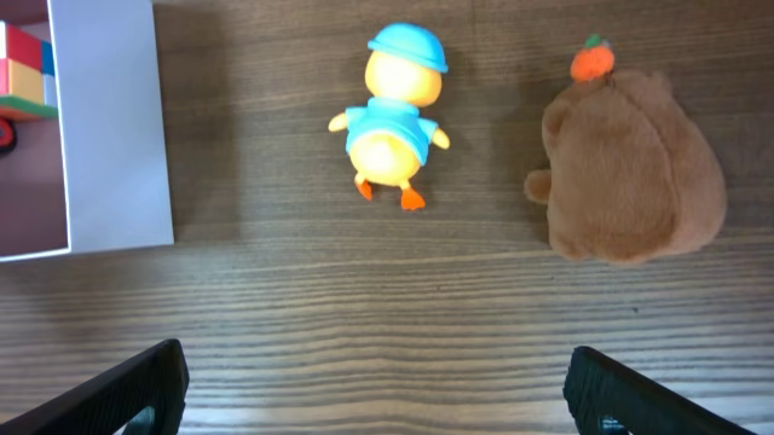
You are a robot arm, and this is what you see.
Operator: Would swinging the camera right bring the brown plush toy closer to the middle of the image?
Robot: yes
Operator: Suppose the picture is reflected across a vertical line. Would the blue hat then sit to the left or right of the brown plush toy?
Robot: right
